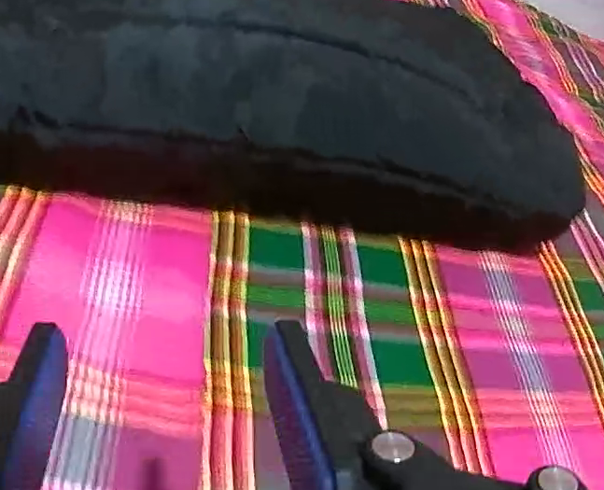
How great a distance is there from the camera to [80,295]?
0.29 meters

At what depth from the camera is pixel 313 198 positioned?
1.215ft

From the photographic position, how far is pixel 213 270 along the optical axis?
33.6 centimetres

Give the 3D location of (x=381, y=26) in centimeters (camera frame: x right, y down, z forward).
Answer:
(6.4, -15.9, 40.4)

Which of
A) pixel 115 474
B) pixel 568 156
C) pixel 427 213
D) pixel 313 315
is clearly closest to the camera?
pixel 115 474

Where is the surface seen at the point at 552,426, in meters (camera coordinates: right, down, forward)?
(0.165, 0.116, 0.332)

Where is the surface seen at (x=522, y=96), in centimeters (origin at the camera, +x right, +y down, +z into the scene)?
(19.7, -12.1, 46.4)

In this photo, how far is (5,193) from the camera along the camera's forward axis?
315 mm

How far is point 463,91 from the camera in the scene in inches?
16.05

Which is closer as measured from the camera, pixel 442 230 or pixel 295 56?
pixel 295 56

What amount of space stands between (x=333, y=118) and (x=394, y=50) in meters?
0.08

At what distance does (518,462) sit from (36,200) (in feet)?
1.08

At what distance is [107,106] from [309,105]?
4.75 inches

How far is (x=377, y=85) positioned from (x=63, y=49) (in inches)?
7.88

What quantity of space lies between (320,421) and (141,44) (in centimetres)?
28.6

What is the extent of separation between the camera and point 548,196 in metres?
0.41

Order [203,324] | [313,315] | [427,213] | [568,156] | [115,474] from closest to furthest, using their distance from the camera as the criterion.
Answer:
[115,474], [203,324], [313,315], [427,213], [568,156]

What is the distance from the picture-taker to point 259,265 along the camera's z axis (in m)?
0.35

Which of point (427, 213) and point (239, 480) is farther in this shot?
point (427, 213)

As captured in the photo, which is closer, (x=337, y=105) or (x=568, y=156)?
(x=337, y=105)

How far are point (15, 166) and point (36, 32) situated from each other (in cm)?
8.8

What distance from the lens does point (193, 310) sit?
30.8 cm

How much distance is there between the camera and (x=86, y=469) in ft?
0.72
